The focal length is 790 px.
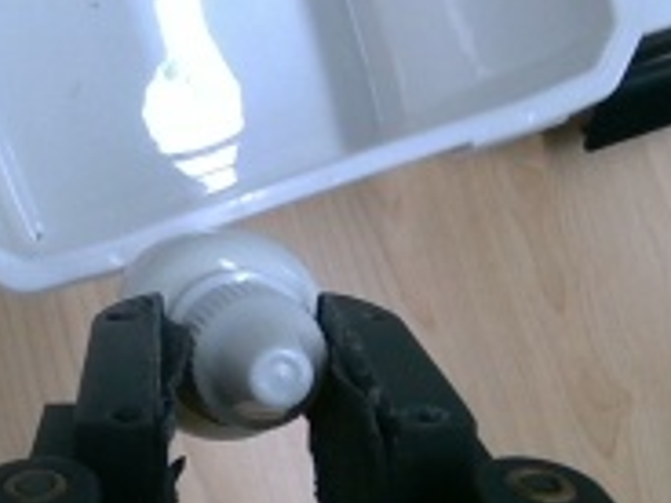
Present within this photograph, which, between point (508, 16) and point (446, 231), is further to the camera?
point (446, 231)

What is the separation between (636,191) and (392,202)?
10.9cm

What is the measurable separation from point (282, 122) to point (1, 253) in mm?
167

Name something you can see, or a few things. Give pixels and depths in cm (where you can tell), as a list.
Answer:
- tube [231, 286]
- bin [9, 256]: 16.5 cm

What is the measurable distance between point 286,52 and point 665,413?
22.5 centimetres

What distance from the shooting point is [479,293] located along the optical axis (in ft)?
1.127

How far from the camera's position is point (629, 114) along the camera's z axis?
344 mm

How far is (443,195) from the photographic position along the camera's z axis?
0.340m

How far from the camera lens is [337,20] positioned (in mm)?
324

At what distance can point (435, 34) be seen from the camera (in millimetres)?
296

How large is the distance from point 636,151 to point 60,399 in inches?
10.28

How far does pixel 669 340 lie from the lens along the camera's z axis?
373 mm

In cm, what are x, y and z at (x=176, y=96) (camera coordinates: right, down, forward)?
(-6.1, -5.9, 30.3)

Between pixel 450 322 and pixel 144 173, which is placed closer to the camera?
pixel 144 173

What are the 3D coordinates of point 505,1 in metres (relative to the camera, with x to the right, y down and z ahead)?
(0.047, -0.073, 0.254)

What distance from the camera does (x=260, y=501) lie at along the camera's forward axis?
1.015ft

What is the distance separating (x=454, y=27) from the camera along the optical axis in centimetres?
28.5

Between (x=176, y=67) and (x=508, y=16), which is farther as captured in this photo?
(x=176, y=67)
